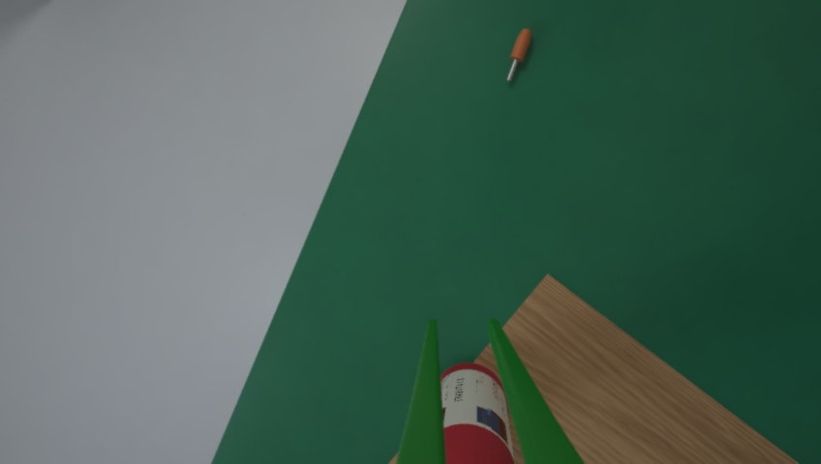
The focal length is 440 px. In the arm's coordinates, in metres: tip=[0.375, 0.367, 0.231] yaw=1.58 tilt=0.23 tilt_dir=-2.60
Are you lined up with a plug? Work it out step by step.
Plug: at (519, 50)
Where the gripper would land: (471, 230)
Gap right in the picture: about 0.037 m
Gap up in the picture: about 0.146 m
Picture right, in the arm's axes = (cos(yaw), sin(yaw)) = (cos(1.58), sin(1.58)) = (-0.009, 1.000)
Picture up, in the arm's axes = (-sin(yaw), cos(yaw)) = (-1.000, -0.009)
Move = gap right * picture right + gap up * picture up = 0.037 * (-0.009, 1.000) + 0.146 * (-1.000, -0.009) = (-0.146, 0.036) m
New position = tip + move = (0.375, 0.367) + (-0.146, 0.036) = (0.229, 0.403) m
Distance to move = sqrt((-0.146)^2 + 0.036^2) = 0.150 m
Lined up (within 0.02 m)? 0.150 >= 0.02, so no
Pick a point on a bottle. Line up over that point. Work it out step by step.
Bottle: at (474, 417)
Where the gripper would land: (471, 230)
Gap right in the picture: about 0.003 m
Gap up in the picture: about -0.119 m
Picture right, in the arm's axes = (cos(yaw), sin(yaw)) = (cos(1.58), sin(1.58)) = (-0.009, 1.000)
Picture up, in the arm's axes = (-sin(yaw), cos(yaw)) = (-1.000, -0.009)
Move = gap right * picture right + gap up * picture up = 0.003 * (-0.009, 1.000) + (-0.119) * (-1.000, -0.009) = (0.119, 0.004) m
New position = tip + move = (0.375, 0.367) + (0.119, 0.004) = (0.494, 0.371) m
Distance to move = sqrt(0.119^2 + 0.004^2) = 0.119 m
Lined up before the move (within 0.02 m)? 0.119 >= 0.02, so no
